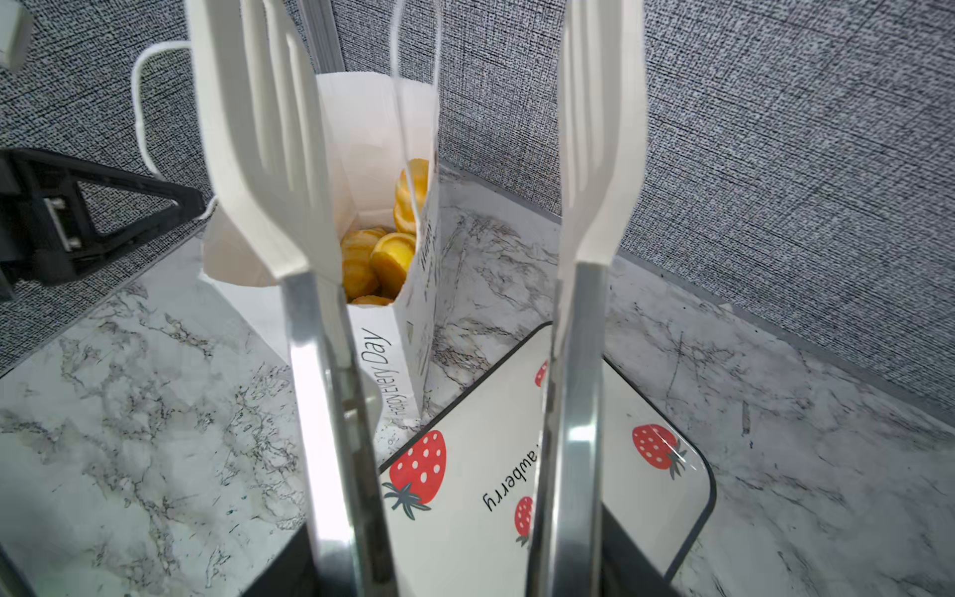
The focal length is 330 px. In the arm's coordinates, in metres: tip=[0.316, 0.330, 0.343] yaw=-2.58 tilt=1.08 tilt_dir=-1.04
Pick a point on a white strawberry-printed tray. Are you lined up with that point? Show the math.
White strawberry-printed tray: pixel (672, 516)
Going straight down, the gripper lands at: (444, 521)
Gap right in the picture ≈ 0.255 m
Gap up in the picture ≈ 0.002 m
Picture right, in the arm's axes = (cos(yaw), sin(yaw)) = (cos(-2.58), sin(-2.58)) = (-0.846, -0.533)
Picture up, in the arm's axes = (-sin(yaw), cos(yaw)) = (0.533, -0.846)
Move = gap right × picture right + gap up × picture up = 0.255 × (-0.846, -0.533) + 0.002 × (0.533, -0.846) = (-0.215, -0.138) m
New position = tip + move = (0.316, 0.330) + (-0.215, -0.138) = (0.101, 0.192) m
Length of the move = √((-0.215)² + (-0.138)²) = 0.255 m
Lined up (within 0.02 m)? 0.255 ≥ 0.02, so no
